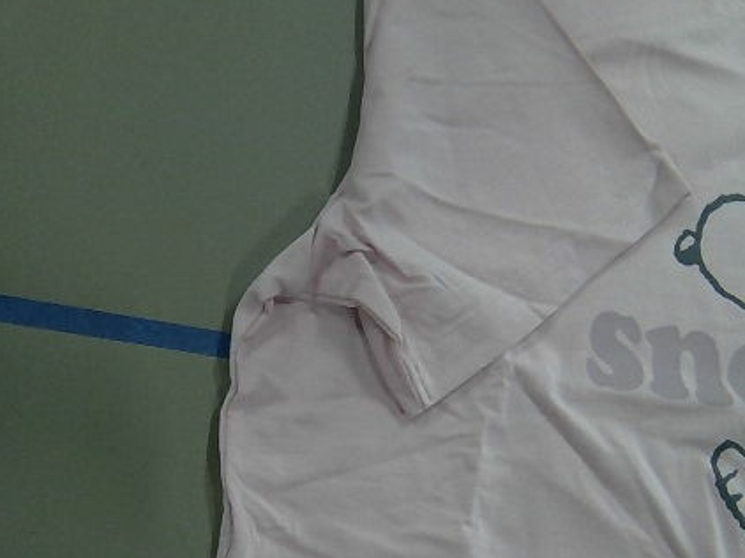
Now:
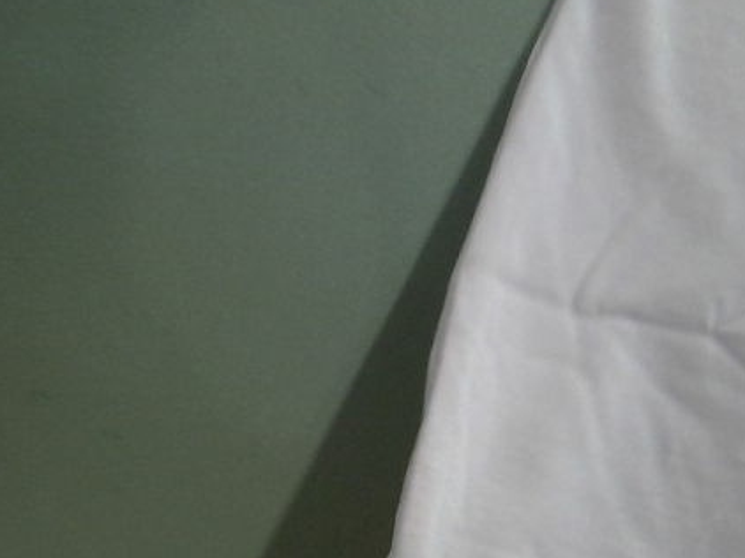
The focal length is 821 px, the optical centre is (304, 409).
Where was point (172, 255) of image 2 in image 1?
out of view
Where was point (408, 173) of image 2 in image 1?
out of view
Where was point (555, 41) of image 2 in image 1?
out of view
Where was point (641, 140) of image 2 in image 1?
out of view
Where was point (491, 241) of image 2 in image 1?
out of view
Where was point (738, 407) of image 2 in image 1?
out of view
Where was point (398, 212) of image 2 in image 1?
out of view
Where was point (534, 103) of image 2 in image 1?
out of view
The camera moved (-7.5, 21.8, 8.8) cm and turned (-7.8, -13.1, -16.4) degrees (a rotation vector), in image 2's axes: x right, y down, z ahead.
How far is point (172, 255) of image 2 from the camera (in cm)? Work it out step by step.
Same point in image 1: out of view, so can't triangulate
Estimated depth ≈ 20.5 cm
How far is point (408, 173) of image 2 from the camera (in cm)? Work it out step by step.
Same point in image 1: out of view, so can't triangulate
Estimated depth ≈ 20.7 cm
